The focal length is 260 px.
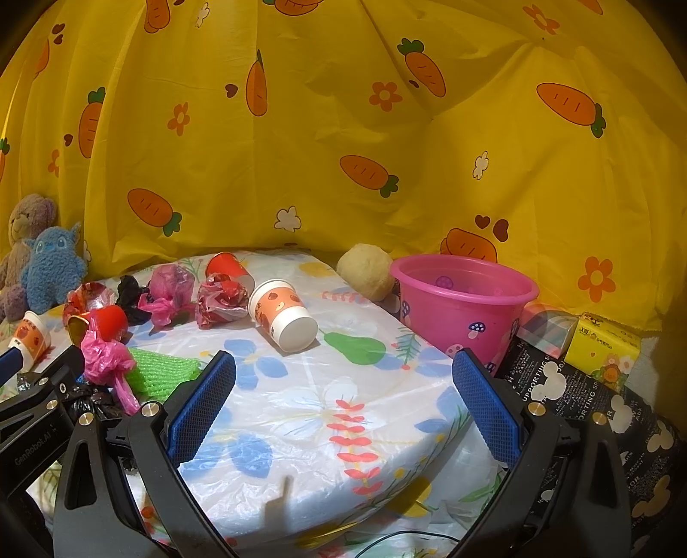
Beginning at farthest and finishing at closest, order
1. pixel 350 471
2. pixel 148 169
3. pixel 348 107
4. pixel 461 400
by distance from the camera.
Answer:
pixel 348 107, pixel 148 169, pixel 461 400, pixel 350 471

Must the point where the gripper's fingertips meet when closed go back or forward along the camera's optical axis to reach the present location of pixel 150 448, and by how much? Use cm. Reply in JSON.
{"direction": "back", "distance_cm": 8.3}

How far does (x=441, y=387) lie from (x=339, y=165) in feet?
1.915

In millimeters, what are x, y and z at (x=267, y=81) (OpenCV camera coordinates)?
(-167, -451, 459)

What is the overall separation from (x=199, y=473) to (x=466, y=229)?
0.651 meters

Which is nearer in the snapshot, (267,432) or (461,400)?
(267,432)

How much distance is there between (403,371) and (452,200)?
0.491m

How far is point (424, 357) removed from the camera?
1.016ft

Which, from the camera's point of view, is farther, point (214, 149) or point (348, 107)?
point (348, 107)

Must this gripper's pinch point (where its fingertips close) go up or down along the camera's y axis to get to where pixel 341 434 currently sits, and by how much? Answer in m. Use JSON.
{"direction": "down", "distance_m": 0.098}

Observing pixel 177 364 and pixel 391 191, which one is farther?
pixel 391 191

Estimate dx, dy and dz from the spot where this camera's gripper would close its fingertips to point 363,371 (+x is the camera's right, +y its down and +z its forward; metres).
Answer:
(0.024, 0.066, 0.159)

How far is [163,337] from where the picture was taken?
0.316m

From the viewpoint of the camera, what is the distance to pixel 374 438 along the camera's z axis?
7.91 inches

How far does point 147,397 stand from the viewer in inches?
7.94

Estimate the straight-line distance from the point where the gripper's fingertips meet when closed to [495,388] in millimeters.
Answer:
75

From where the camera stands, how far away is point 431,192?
2.200ft

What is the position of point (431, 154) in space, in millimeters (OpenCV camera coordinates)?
(247, -346, 639)

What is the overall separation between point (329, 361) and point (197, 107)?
1.888 feet

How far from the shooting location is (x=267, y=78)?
45.6cm

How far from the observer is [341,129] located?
1.984 feet

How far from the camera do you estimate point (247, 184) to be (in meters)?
0.512

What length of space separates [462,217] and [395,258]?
0.256 m

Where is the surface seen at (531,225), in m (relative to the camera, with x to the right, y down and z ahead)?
(0.399, -0.117, 0.442)

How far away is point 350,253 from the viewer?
627 millimetres

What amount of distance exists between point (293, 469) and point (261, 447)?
3.5 centimetres

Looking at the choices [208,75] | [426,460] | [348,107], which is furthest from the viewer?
[348,107]
